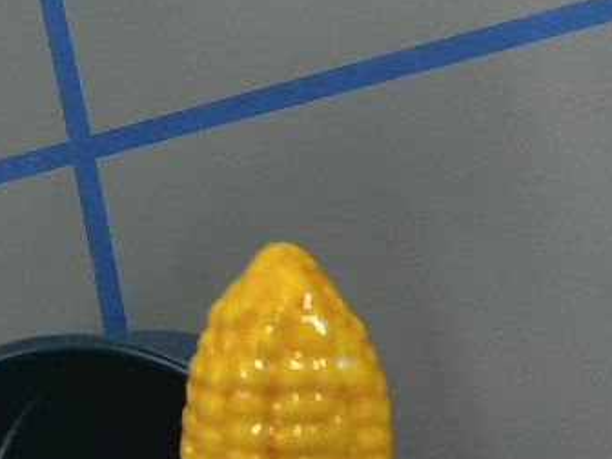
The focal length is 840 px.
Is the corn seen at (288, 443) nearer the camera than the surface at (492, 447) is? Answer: Yes.
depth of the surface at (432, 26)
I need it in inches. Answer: Its depth is about 12.6 in.
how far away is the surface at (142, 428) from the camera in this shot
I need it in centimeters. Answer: That's 33.0 cm.
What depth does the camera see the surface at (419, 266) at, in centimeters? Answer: 32.0 cm, roughly.
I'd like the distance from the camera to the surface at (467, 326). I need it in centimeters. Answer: Approximately 31.7 cm.
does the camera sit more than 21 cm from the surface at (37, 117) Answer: Yes.
